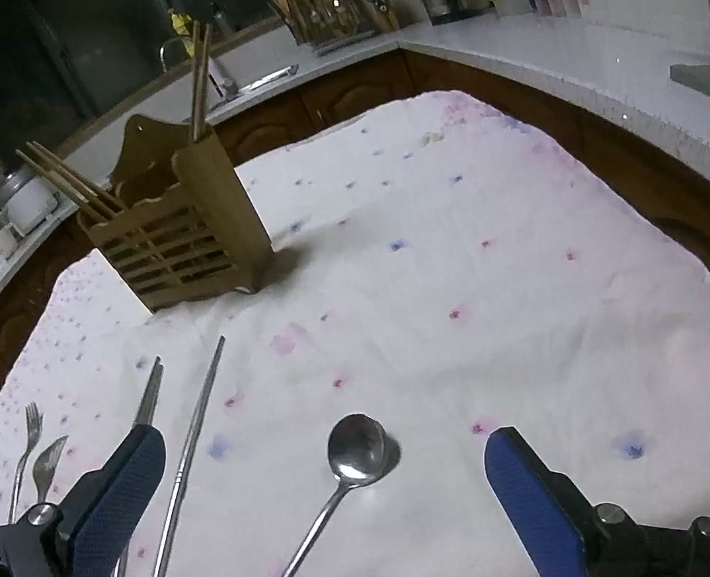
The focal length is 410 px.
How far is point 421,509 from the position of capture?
16.1 centimetres

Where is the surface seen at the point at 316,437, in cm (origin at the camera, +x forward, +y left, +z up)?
(21.3, 2.1, -8.2)

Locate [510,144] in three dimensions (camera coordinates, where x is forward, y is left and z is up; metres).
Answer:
(0.386, -0.164, 0.151)

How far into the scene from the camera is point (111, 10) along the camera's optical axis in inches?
55.73

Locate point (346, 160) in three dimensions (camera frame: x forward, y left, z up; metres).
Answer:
(0.509, 0.009, 0.165)

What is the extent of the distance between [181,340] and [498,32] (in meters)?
0.86

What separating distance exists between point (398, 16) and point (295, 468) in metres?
1.84

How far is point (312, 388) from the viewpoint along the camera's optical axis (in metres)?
0.24

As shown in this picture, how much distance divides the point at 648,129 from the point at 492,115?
0.771ft

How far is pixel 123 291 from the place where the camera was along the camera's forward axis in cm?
47.5

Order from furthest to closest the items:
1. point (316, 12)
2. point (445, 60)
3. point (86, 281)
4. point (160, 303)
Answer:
point (316, 12) → point (445, 60) → point (86, 281) → point (160, 303)

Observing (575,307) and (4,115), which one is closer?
(575,307)

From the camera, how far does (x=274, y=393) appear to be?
9.84 inches

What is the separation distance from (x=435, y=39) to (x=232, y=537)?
106.3 centimetres

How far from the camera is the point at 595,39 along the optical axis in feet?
1.58

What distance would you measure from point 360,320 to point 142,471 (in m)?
0.20

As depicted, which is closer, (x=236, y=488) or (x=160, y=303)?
(x=236, y=488)

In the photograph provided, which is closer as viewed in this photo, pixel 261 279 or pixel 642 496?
pixel 642 496

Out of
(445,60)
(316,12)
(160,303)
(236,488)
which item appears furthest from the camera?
(316,12)

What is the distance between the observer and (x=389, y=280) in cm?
29.3

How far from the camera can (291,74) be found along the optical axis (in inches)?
51.44

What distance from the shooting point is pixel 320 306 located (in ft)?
0.99

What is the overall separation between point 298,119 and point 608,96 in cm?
111.4
